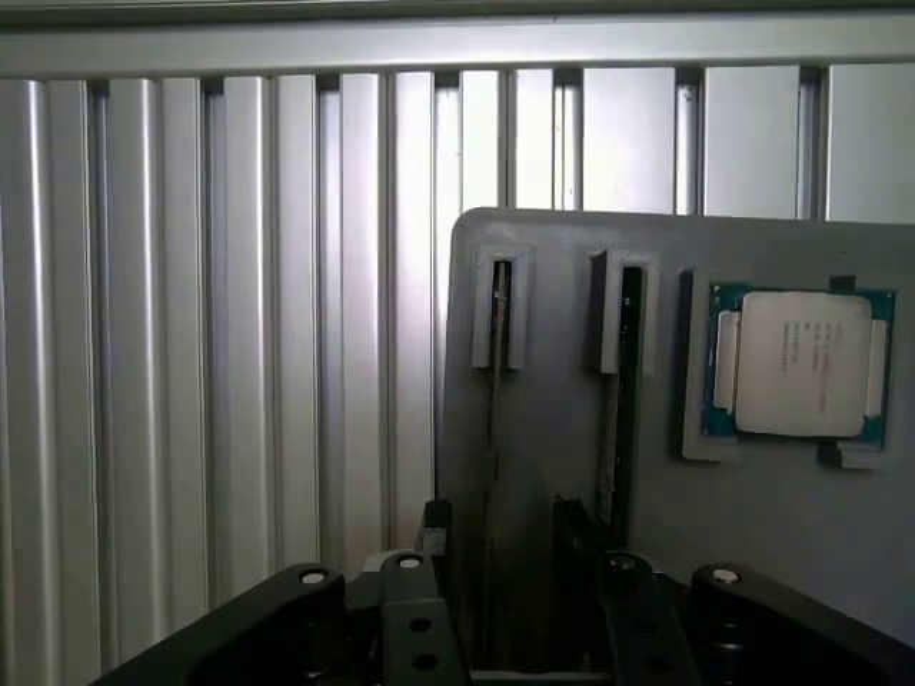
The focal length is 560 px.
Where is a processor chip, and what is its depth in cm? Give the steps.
Pixel: (805, 342)
Opposite edges: (798, 436), (807, 292)
Apparent size = √((807 − 798)² + (436 − 292)²) = 144 px
Physical size ≈ 4.2 cm
Distance from the camera = focal length × physical size / apparent size = 560 × 4.2 / 144 = 16.3 cm
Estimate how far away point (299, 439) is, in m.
0.196
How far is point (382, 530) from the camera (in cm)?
19.5
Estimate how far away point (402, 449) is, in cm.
19.4
